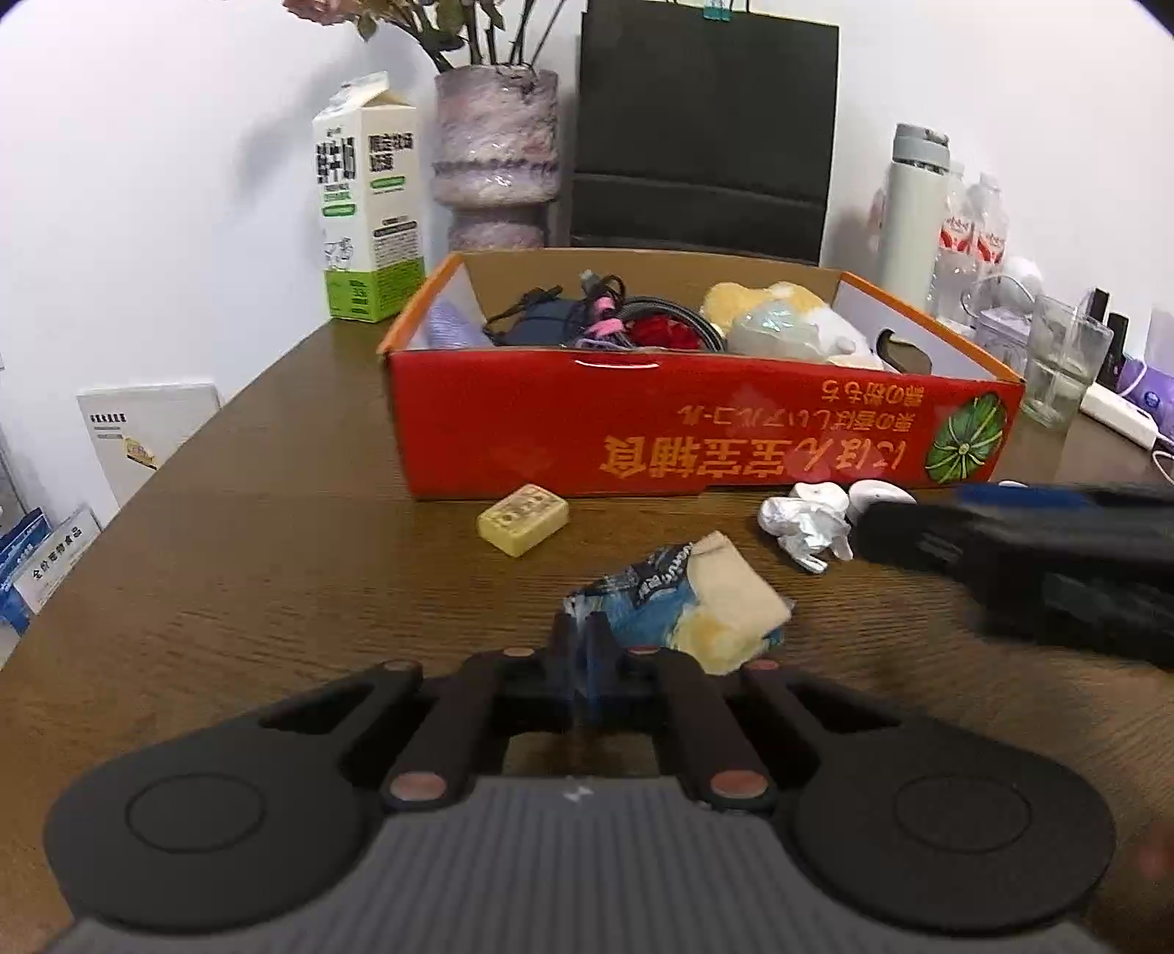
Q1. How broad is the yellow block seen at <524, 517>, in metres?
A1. Roughly 0.034 metres

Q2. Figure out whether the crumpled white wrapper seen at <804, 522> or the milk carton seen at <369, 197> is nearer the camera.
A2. The crumpled white wrapper

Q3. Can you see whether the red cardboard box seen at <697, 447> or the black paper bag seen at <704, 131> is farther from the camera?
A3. The black paper bag

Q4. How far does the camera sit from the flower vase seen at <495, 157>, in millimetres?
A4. Roughly 436 millimetres

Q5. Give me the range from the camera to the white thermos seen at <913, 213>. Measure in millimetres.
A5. Roughly 413 millimetres

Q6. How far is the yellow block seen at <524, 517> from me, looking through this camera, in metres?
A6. Roughly 0.214 metres

